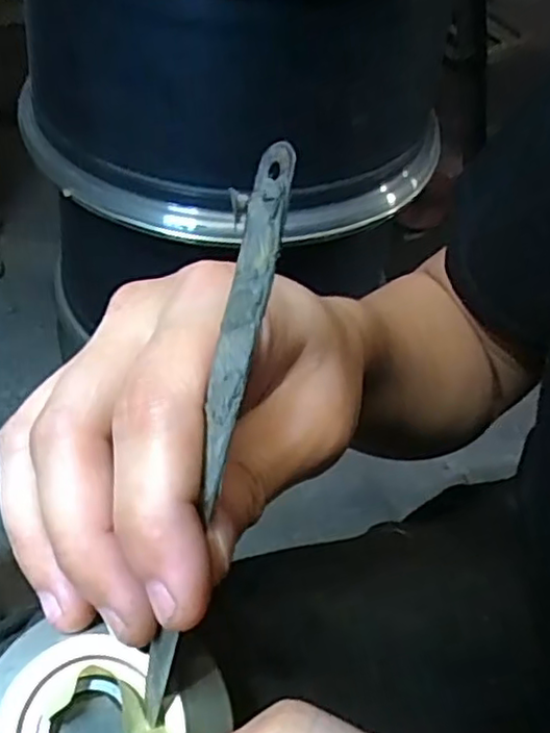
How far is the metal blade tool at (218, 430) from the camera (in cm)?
14.5
